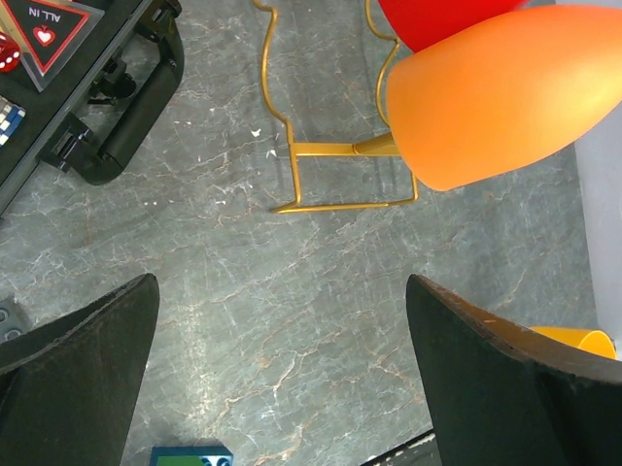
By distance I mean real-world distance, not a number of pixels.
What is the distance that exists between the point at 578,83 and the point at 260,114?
275 millimetres

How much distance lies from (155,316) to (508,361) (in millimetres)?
110

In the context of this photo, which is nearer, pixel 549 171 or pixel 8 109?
pixel 8 109

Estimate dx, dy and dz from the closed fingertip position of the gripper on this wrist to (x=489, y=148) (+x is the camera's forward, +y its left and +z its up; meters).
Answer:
(0.061, -0.097, 0.061)

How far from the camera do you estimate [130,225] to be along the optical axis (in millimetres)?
331

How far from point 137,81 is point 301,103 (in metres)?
0.16

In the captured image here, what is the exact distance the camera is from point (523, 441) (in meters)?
0.08

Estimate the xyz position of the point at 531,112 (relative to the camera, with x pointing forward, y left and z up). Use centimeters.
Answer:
(19.5, -10.0, 5.5)

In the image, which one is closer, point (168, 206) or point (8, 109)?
point (8, 109)

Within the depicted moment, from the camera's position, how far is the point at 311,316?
419mm

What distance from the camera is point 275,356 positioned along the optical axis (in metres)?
0.39

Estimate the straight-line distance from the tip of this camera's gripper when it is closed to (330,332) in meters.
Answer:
0.29

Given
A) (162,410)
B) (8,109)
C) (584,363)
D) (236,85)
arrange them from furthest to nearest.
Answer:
(236,85) → (162,410) → (8,109) → (584,363)

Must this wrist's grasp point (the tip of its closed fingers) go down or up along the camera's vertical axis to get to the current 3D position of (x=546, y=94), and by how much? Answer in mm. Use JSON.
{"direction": "up", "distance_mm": 80}

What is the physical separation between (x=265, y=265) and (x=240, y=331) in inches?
2.55

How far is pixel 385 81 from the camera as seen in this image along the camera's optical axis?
0.49 metres

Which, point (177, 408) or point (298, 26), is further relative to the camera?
point (298, 26)

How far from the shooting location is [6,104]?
234 millimetres

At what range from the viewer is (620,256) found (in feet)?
2.39

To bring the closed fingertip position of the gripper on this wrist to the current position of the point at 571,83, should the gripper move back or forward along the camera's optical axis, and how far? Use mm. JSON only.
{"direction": "forward", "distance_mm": 38}

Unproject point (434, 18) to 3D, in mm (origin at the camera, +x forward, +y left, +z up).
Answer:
(227, -66, 114)

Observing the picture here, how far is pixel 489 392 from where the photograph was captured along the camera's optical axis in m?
0.09

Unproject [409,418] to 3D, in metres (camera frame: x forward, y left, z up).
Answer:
(0.482, -0.112, -0.212)

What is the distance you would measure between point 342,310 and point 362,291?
0.105 feet

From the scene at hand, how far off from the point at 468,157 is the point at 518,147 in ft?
0.07

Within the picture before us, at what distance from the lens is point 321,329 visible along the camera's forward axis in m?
0.42

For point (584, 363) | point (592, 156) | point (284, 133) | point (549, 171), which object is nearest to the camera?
point (584, 363)
